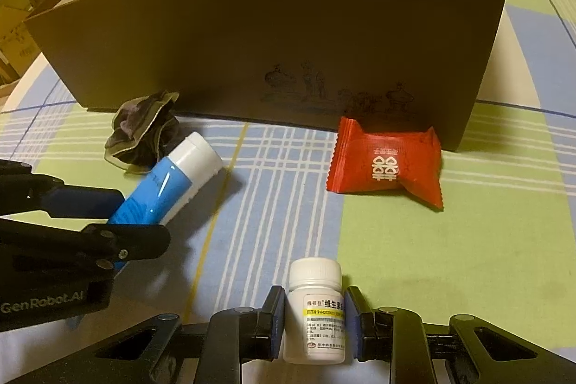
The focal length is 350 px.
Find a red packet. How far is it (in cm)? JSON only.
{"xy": [393, 160], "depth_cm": 18.4}
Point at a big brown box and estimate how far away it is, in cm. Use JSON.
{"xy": [309, 44], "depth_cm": 16.6}
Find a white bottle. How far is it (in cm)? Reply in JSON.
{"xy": [314, 310], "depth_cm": 13.0}
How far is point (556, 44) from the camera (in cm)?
25.7
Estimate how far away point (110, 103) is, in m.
0.262
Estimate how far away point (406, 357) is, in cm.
7.2
